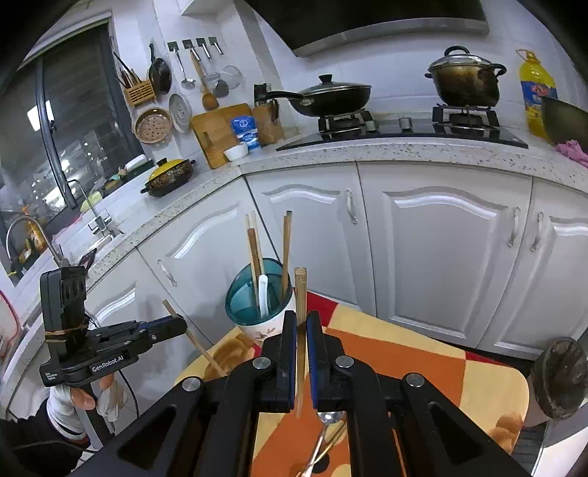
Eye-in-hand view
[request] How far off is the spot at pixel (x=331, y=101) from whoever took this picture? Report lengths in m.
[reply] about 0.599 m
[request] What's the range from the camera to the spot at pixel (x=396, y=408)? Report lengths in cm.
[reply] about 6.1 cm
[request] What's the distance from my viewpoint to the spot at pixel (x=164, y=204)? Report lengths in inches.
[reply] about 25.5 in
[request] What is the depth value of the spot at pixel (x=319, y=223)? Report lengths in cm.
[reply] about 72.9 cm
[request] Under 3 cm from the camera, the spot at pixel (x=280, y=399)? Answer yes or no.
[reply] no
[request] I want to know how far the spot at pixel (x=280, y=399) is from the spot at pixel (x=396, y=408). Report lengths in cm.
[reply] about 4.1 cm
